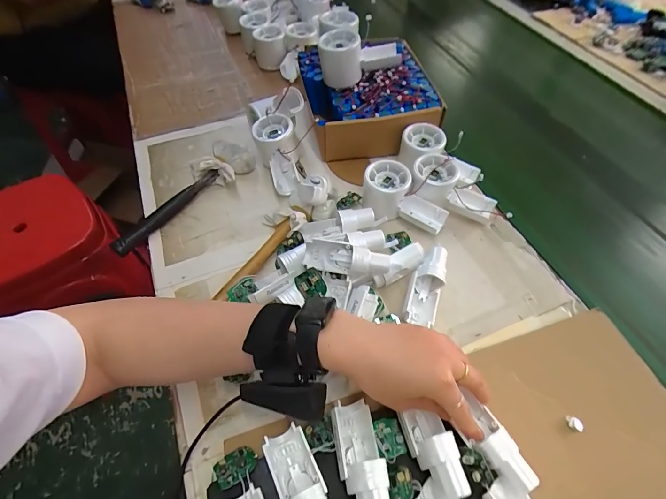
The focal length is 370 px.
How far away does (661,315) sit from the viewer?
2.384ft

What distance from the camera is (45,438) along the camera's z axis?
97.3cm

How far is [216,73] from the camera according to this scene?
721 mm

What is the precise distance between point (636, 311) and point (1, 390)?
38.94 inches

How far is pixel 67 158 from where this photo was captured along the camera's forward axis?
55.19 inches

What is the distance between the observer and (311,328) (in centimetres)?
27.6

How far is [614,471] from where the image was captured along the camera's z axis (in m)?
0.317

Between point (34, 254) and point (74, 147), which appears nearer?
point (34, 254)

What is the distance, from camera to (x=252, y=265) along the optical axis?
42.6 centimetres

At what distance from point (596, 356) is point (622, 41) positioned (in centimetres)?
75.2

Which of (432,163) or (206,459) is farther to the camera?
(432,163)

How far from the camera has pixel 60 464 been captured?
945 millimetres

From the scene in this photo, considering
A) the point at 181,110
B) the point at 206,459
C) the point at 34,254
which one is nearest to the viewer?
the point at 206,459

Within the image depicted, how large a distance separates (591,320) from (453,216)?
0.192m

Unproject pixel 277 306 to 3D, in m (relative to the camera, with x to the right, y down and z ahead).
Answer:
(-0.047, 0.048, 0.308)

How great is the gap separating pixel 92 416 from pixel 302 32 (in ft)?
3.614

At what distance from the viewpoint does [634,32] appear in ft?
2.587

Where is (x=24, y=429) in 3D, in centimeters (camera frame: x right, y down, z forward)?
(-19.6, 11.5, 23.3)

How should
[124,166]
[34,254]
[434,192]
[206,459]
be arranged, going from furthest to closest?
[124,166], [34,254], [434,192], [206,459]

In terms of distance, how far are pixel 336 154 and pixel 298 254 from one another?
209 mm

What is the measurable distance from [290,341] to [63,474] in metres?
1.049

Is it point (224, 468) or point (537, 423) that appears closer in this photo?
point (224, 468)

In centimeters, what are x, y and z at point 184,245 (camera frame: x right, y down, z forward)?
(-18.7, -0.6, 46.0)
